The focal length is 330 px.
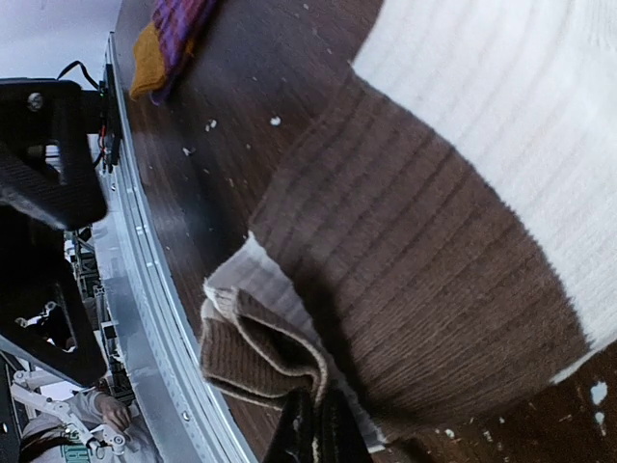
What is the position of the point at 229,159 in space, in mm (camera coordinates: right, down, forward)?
(-37, -31, 140)

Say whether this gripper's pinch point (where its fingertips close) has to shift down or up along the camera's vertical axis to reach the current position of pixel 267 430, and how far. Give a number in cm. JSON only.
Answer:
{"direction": "down", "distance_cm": 4.8}

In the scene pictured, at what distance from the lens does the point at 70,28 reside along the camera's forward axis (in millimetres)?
386

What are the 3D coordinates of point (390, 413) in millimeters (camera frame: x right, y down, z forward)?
(22, 52, 82)

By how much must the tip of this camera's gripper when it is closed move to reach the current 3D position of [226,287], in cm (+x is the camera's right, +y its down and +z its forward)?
(-2.9, -3.6, 0.7)

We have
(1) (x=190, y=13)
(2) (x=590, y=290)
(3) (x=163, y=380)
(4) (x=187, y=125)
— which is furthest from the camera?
(3) (x=163, y=380)

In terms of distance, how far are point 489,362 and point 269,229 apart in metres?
0.08

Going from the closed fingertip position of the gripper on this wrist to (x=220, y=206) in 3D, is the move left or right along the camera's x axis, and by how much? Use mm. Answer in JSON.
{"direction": "left", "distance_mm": 46}

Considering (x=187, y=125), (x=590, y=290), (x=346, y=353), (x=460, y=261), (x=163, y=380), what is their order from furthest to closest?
(x=163, y=380)
(x=187, y=125)
(x=346, y=353)
(x=460, y=261)
(x=590, y=290)

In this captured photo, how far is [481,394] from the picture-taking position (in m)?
0.06

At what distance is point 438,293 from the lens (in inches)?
2.80

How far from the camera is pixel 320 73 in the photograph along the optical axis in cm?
9.5

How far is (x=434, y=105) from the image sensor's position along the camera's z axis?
6.8cm

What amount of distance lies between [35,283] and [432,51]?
0.588 ft

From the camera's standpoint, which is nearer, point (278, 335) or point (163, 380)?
point (278, 335)

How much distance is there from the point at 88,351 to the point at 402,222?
127mm

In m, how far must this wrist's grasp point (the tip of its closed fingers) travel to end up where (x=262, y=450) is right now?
0.10

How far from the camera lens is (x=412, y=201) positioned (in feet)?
0.25

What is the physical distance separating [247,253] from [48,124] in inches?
3.74

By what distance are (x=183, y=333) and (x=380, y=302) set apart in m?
0.19

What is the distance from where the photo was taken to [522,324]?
0.06 metres

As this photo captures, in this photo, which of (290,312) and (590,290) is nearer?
(590,290)

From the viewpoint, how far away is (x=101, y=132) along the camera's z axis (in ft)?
1.21

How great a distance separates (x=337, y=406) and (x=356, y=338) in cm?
2.0

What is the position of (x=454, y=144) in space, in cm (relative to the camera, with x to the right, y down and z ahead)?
(3.1, -1.9, 6.6)

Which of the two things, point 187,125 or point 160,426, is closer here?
point 187,125

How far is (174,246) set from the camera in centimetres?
20.8
